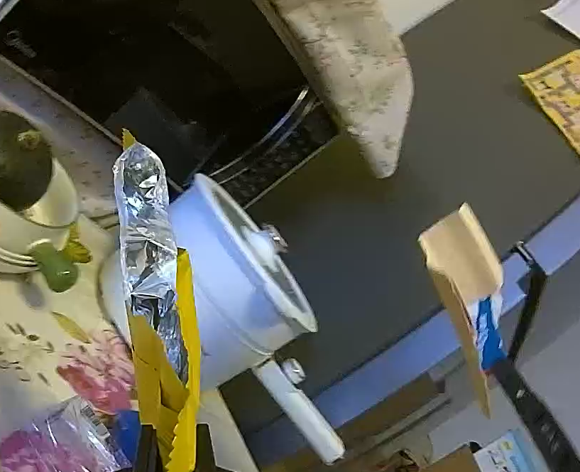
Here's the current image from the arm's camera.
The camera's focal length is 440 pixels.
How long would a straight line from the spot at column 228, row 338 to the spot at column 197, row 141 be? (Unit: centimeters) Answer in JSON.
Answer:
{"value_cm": 26.4}
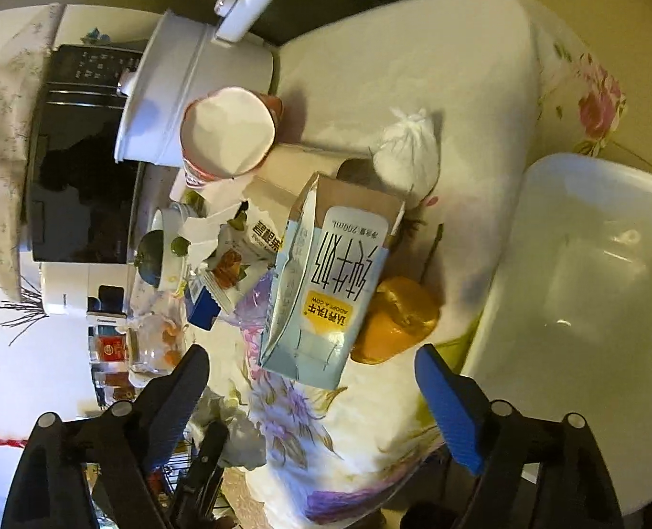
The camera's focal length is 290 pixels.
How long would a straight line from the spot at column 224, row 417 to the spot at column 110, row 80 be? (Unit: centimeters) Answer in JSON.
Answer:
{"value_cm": 55.9}
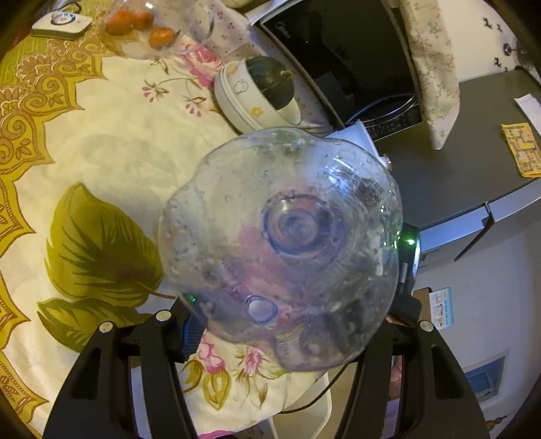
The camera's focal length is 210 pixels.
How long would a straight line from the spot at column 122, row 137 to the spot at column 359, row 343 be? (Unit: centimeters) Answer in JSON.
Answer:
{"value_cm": 22.5}
